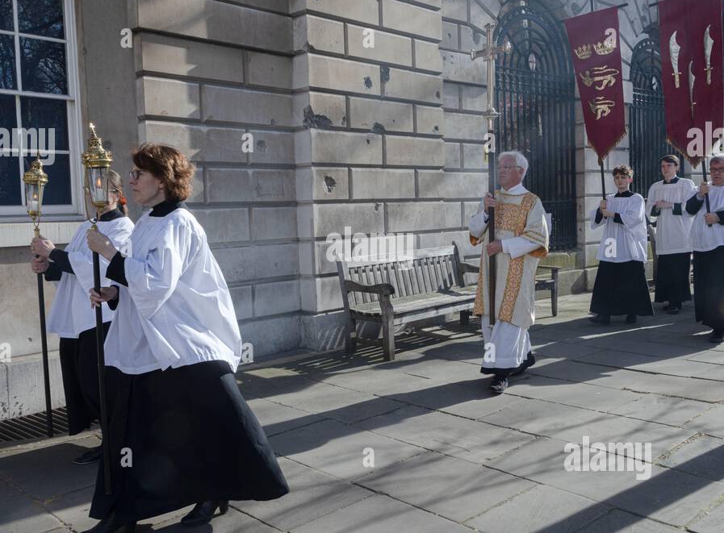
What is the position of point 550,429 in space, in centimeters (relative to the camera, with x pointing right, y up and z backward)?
(133, -115, -516)

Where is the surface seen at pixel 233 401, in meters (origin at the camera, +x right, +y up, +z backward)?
(-0.63, -0.66, -3.61)

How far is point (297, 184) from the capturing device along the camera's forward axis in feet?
27.0

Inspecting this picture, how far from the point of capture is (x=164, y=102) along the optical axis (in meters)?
6.96

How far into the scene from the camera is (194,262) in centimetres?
365

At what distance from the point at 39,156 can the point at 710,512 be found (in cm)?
569

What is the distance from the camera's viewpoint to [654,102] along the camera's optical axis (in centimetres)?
1482

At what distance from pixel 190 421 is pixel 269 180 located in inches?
184

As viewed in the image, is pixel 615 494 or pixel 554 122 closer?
pixel 615 494

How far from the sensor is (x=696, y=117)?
1047 cm

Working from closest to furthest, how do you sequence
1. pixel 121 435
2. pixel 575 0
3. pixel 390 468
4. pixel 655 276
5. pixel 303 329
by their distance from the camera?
pixel 121 435 < pixel 390 468 < pixel 303 329 < pixel 655 276 < pixel 575 0

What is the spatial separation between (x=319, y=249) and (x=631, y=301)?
4138 millimetres

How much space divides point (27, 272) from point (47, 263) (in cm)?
147

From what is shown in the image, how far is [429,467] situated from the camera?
4.50m

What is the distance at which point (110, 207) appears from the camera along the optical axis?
14.0 feet

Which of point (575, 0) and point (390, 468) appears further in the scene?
point (575, 0)

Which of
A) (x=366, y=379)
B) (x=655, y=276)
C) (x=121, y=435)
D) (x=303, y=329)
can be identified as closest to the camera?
(x=121, y=435)

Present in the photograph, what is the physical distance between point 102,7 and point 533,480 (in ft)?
18.0

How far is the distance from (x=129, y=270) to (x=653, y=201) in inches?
351

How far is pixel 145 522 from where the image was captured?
3.87 metres

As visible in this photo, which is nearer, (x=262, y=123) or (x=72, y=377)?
(x=72, y=377)

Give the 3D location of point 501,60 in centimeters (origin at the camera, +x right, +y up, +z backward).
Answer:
(220, 323, -1164)

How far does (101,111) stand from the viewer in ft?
21.9
